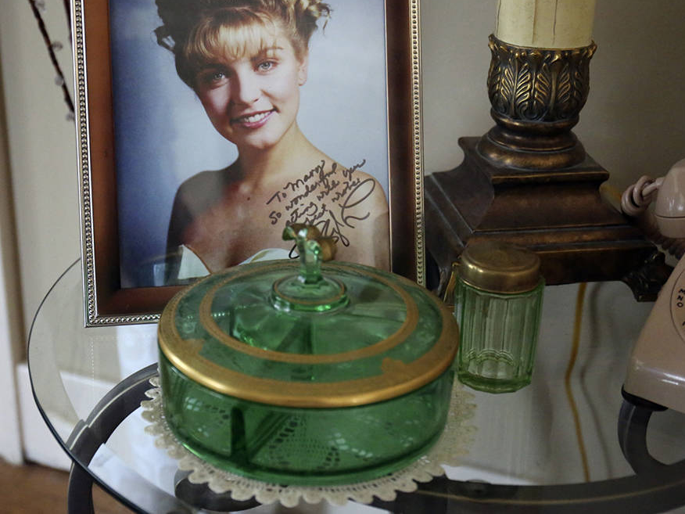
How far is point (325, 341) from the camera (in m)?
0.525
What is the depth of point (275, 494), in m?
0.543
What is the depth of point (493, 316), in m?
0.650
